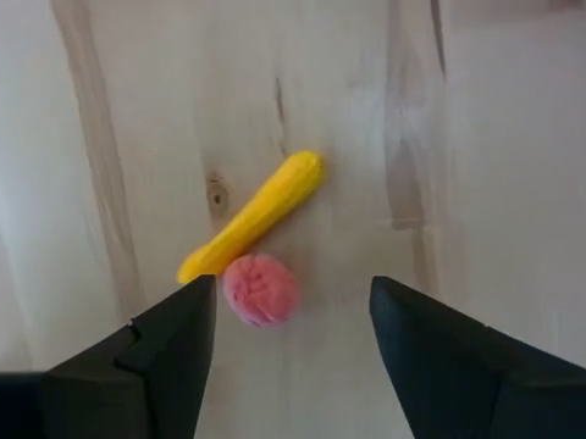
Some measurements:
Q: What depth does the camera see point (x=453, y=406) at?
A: Approximately 2.8 inches.
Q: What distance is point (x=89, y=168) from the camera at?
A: Approximately 5.8 inches.
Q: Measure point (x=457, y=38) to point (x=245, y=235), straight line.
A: Approximately 3.8 inches.
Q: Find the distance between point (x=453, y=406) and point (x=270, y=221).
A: Approximately 3.2 inches.
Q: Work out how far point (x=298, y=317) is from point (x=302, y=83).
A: Approximately 3.4 inches.
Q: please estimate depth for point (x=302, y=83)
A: Approximately 5.5 inches.
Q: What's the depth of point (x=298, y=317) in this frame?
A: Approximately 5.9 inches.
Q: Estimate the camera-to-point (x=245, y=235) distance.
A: Approximately 5.4 inches.
